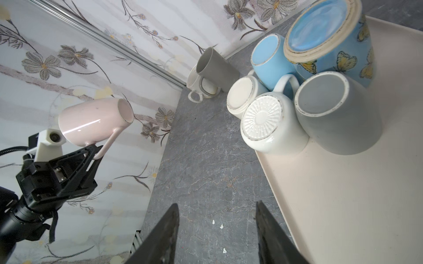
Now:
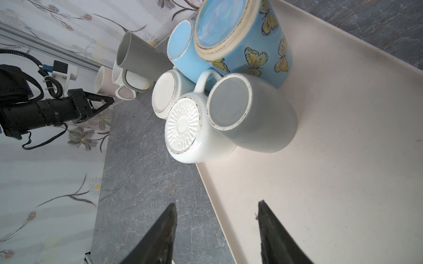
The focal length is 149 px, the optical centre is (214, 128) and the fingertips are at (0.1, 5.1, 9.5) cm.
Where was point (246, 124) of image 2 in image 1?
[338, 114]
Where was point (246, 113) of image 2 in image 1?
[342, 101]
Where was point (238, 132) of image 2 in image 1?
[327, 121]
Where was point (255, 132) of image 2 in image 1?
[342, 124]
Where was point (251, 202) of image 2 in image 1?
[321, 200]
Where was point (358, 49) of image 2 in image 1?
out of view
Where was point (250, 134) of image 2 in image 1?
[337, 126]
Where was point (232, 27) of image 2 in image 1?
[329, 35]
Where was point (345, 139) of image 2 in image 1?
out of view
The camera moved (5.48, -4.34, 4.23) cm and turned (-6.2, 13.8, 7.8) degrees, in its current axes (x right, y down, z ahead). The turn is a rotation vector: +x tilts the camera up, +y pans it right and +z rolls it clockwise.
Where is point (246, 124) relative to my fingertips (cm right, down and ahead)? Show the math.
Match in image 1: (338, 114)
Lens distortion: small
Corrected for the turn = (338, 114) rotated by (6.2, -13.8, -7.8) degrees = (285, 88)
Shift in x = 285 − 246 = 39 px
Pixels from centre = 285 − 214 = 71 px
Depth = (focal length × move right − pixels from centre × move ahead) ÷ shift = (149 × 5.48 − 71 × 4.23) ÷ 39 = (816.52 − 300.33) ÷ 39 = 516.19 ÷ 39 = 13.2 cm
Right of the camera = (x − centre x) × depth ÷ focal length = (246 − 214) × 13.2 ÷ 149 = 2.8 cm
Down from the camera = (y − centre y) × depth ÷ focal length = (124 − 128) × 13.2 ÷ 149 = -0.4 cm
From the fingertips = (right, down, depth) − fingertips = (2.8, -0.4, 13.2) − (0.1, 5.1, 9.5) = (2.7, -5.5, 3.7) cm
Would closing now pinch that exact spot? no
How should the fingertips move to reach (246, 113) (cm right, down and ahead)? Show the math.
Match in image 1: (342, 101)
Lens distortion: small
Corrected for the turn = (342, 101) rotated by (6.2, -13.8, -7.8) degrees = (287, 76)
Shift in x = 287 − 246 = 41 px
Pixels from centre = 287 − 214 = 73 px
Depth = (focal length × move right − pixels from centre × move ahead) ÷ shift = (149 × 5.48 − 73 × 4.23) ÷ 41 = (816.52 − 308.79) ÷ 41 = 507.73 ÷ 41 = 12.4 cm
Right of the camera = (x − centre x) × depth ÷ focal length = (246 − 214) × 12.4 ÷ 149 = 2.7 cm
Down from the camera = (y − centre y) × depth ÷ focal length = (113 − 128) × 12.4 ÷ 149 = -1.2 cm
From the fingertips = (right, down, depth) − fingertips = (2.7, -1.2, 12.4) − (0.1, 5.1, 9.5) = (2.6, -6.3, 2.9) cm
Would closing now pinch that exact spot? no
